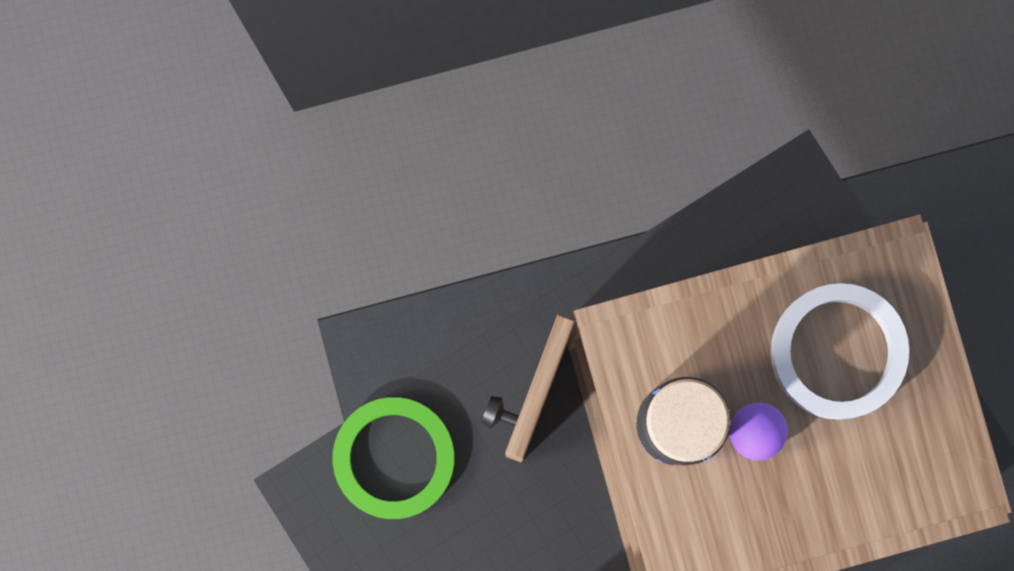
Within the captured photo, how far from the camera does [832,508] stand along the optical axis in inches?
80.46

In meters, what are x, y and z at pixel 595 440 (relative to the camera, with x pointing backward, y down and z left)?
(-2.386, 0.136, -0.077)

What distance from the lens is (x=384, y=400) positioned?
2.378m

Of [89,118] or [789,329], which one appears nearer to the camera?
[789,329]

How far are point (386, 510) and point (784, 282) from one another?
0.487 m

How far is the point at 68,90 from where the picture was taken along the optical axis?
332.5 centimetres

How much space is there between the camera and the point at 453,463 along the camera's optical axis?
2374mm

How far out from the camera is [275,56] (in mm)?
2911

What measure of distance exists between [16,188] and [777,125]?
0.928m

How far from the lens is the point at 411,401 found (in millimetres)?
2378

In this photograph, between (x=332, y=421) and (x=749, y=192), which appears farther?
(x=332, y=421)

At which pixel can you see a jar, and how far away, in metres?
(684, 422), 1.919 metres

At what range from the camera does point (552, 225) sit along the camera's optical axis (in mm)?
3313

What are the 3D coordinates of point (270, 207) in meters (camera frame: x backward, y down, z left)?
(-3.315, -0.094, 0.287)

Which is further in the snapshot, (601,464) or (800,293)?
(601,464)

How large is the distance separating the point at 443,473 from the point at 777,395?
42.2 cm

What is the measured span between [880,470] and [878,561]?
364 millimetres

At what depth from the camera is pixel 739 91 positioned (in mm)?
3324
